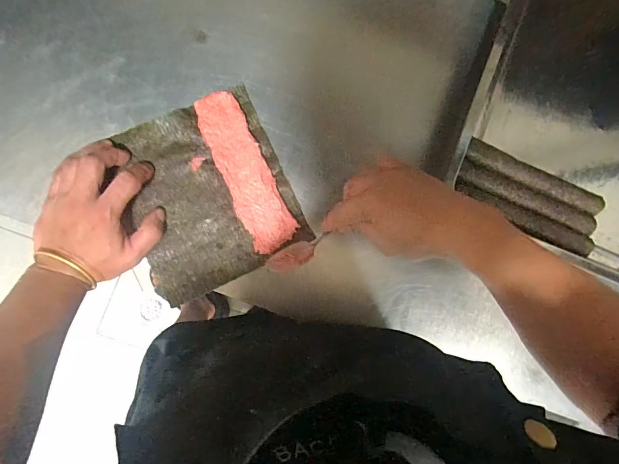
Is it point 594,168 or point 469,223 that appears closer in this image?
point 469,223

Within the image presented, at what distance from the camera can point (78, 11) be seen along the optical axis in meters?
0.424

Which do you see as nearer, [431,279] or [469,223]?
[469,223]

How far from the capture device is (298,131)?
463 mm

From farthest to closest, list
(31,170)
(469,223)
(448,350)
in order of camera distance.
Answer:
1. (448,350)
2. (31,170)
3. (469,223)

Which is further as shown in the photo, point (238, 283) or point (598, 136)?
point (598, 136)

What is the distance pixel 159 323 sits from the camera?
1212 mm

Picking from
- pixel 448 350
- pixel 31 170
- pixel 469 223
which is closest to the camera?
pixel 469 223

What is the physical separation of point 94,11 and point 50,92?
0.345 feet

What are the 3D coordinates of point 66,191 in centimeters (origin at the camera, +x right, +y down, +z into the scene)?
(-24.6, -4.1, 38.1)

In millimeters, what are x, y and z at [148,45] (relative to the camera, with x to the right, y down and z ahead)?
(-186, -215, 433)

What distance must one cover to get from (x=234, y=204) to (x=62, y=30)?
0.883 ft

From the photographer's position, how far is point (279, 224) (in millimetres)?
442

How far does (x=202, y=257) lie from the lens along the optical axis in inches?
17.40

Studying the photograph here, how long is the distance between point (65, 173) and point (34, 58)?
147mm

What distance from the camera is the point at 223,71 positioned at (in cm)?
44.6

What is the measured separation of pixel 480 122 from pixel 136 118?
1.382 ft

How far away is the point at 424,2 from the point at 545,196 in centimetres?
29.0

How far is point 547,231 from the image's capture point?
46.8 cm

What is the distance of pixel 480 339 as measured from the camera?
48.3 centimetres

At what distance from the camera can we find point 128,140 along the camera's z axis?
0.429 m

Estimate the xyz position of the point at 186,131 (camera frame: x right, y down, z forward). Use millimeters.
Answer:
(-143, -116, 435)

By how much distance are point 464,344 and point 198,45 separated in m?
0.490
